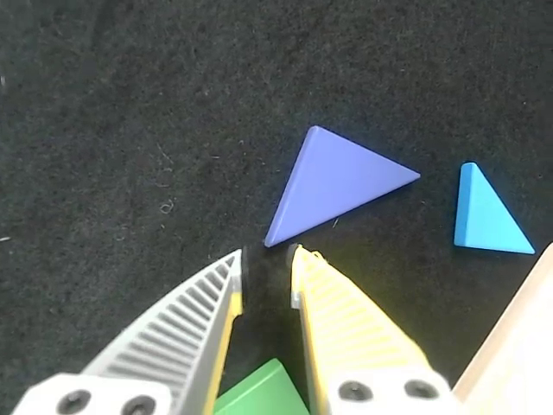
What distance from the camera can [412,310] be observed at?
0.531 ft

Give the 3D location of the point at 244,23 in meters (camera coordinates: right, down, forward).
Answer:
(-0.009, -0.068, 0.149)

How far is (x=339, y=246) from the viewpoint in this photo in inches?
6.14

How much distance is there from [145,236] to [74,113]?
49 millimetres

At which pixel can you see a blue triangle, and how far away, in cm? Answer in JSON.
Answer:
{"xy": [486, 217], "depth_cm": 15.9}

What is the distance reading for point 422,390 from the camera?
0.254 feet

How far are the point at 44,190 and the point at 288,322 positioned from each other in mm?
100

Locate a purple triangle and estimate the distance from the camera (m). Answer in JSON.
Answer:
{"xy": [333, 181], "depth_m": 0.147}

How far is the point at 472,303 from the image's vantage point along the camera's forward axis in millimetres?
167

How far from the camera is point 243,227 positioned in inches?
5.86

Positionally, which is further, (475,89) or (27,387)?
(475,89)

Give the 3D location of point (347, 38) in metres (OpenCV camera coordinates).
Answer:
(0.032, -0.065, 0.156)

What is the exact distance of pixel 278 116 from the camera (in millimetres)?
151

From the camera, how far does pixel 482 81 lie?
16.8 cm

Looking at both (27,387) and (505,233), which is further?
(505,233)

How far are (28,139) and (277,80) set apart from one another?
0.09 metres

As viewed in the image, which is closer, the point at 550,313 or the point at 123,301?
the point at 123,301

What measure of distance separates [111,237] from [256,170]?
0.188 ft

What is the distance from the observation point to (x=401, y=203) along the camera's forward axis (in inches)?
6.34
